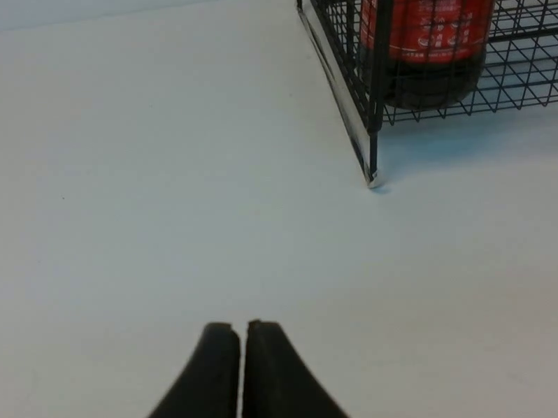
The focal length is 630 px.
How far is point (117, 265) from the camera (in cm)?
33.1
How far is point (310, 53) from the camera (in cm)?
48.0
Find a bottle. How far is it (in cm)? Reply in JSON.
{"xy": [442, 9], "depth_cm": 29.4}
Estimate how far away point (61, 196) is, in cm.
38.0
